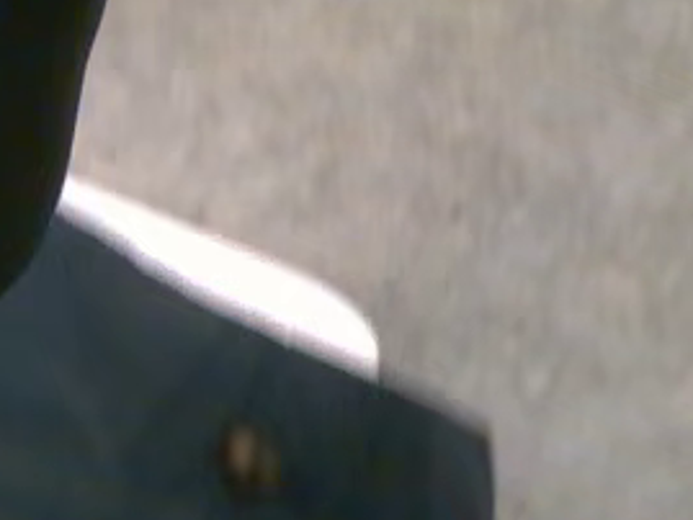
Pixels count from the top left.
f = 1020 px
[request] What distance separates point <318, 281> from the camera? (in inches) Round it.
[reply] Close to 22 in.
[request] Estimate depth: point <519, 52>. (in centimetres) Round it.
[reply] Around 51 cm.
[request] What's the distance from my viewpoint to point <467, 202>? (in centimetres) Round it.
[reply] The depth is 54 cm.
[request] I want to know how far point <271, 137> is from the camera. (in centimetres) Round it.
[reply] It's roughly 53 cm from the lens.
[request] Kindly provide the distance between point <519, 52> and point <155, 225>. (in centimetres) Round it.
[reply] Estimated: 20 cm.
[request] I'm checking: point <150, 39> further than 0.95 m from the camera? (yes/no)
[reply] No
